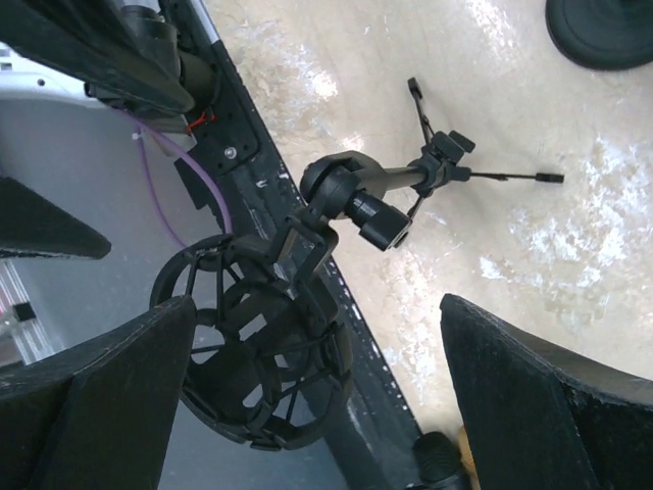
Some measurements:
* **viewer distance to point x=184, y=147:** 53 cm
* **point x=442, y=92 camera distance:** 41 cm
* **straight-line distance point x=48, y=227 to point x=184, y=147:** 33 cm
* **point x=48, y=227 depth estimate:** 21 cm
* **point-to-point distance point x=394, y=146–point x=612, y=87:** 19 cm
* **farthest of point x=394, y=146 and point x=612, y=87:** point x=394, y=146
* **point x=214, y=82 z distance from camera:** 48 cm
